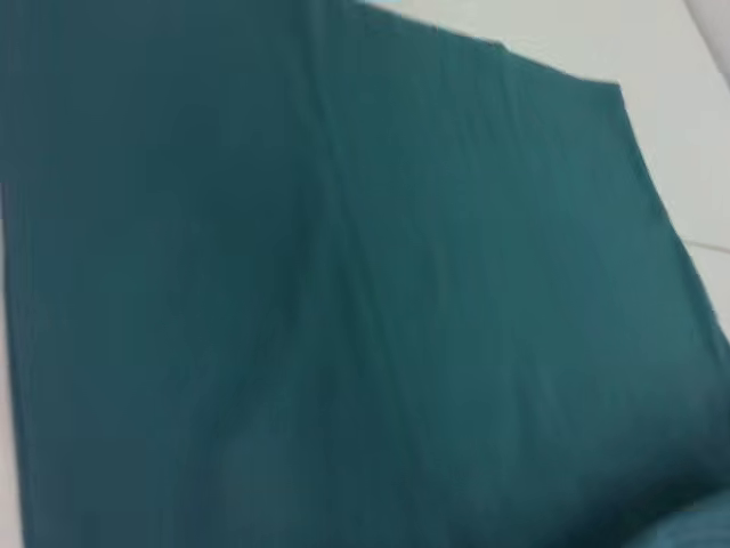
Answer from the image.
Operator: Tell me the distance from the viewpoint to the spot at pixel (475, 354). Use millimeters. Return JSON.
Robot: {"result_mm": 390}
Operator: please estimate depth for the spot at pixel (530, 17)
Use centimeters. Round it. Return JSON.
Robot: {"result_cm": 62}
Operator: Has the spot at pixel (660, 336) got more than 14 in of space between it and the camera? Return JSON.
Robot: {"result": true}
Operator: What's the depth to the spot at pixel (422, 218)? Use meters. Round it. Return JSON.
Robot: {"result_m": 0.42}
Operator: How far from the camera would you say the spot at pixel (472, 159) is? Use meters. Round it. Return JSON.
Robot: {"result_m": 0.47}
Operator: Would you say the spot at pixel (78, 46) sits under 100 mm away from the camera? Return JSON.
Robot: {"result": false}
